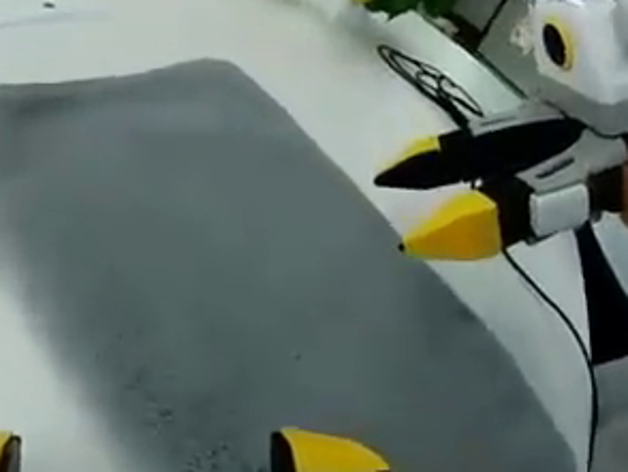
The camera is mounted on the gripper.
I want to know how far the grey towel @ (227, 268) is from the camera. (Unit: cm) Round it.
20 centimeters
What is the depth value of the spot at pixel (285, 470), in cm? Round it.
9 centimeters
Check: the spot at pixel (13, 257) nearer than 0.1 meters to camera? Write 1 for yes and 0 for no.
0
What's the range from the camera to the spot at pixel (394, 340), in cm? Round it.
23 centimeters
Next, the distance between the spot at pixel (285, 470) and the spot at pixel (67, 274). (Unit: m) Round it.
0.12 meters
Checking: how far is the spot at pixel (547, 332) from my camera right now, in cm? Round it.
38 centimeters
